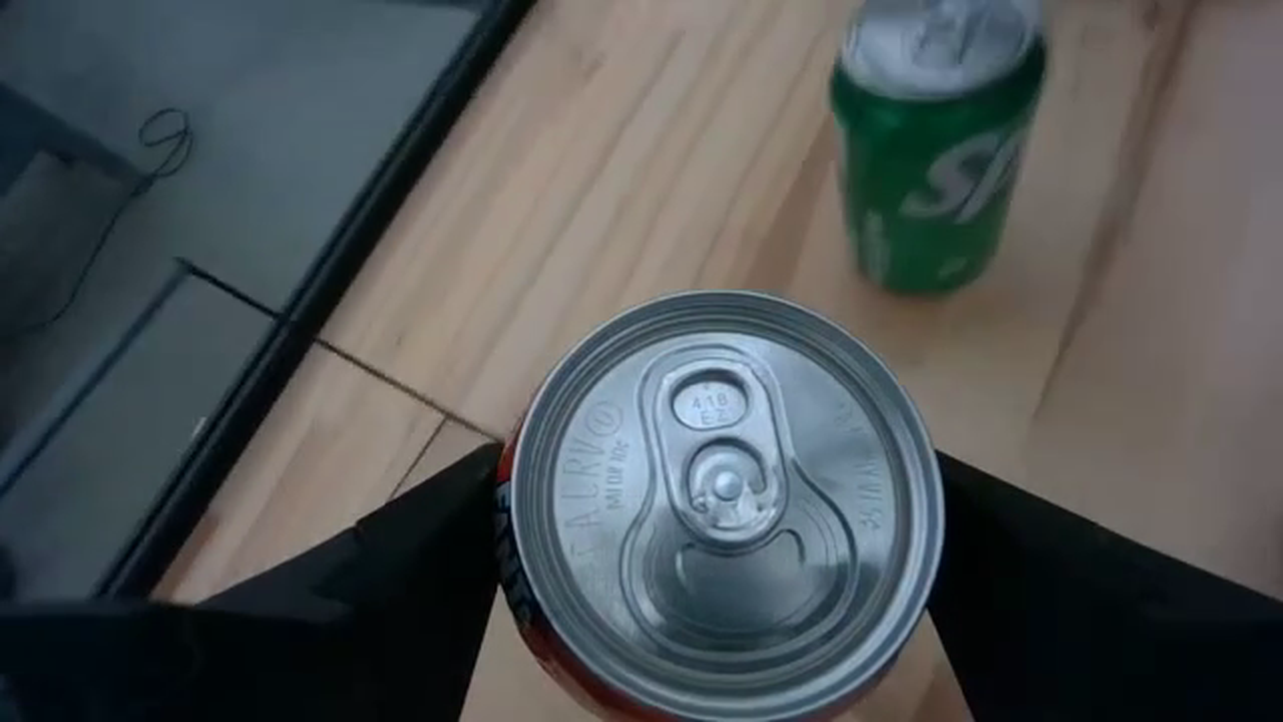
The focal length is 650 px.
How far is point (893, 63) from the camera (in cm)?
20.1
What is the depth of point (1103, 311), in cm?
26.7
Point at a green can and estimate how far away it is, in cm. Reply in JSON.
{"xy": [943, 63], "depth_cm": 19.5}
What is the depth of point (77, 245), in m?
2.12
